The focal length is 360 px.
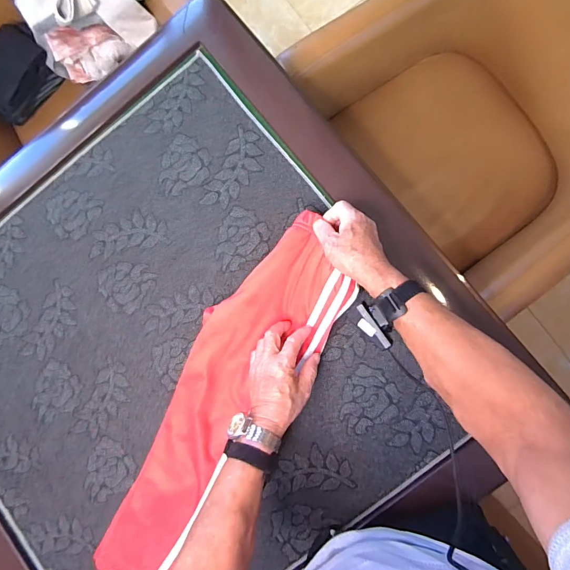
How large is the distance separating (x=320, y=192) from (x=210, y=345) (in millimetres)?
308

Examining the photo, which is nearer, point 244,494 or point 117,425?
point 244,494

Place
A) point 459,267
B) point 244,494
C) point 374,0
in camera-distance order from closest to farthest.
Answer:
point 244,494
point 374,0
point 459,267

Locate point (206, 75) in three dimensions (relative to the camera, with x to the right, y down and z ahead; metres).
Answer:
(-0.139, -0.369, 0.645)

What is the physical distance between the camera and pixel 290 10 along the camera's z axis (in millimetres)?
1415

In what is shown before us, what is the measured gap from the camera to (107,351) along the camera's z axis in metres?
0.631

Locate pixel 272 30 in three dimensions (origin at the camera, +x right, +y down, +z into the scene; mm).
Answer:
(-46, -953, 1380)

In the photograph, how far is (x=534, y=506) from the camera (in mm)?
286

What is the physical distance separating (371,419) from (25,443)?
1.982 feet

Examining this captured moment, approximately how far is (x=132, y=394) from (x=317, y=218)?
0.429 metres

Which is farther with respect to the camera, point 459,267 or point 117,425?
point 459,267

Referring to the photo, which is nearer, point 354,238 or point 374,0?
point 354,238

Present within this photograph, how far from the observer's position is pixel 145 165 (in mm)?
645

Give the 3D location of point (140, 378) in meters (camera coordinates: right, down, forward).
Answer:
(-0.249, 0.162, 0.620)

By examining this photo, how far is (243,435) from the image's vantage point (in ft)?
1.575

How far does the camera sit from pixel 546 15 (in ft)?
2.346

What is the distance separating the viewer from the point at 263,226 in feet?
2.042

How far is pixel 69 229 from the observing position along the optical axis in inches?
25.90

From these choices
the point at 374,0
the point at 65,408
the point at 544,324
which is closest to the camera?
the point at 65,408

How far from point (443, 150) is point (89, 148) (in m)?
0.759

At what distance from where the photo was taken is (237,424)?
1.618 ft

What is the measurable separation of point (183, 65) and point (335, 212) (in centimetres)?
40.5

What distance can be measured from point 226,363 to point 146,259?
0.773 ft
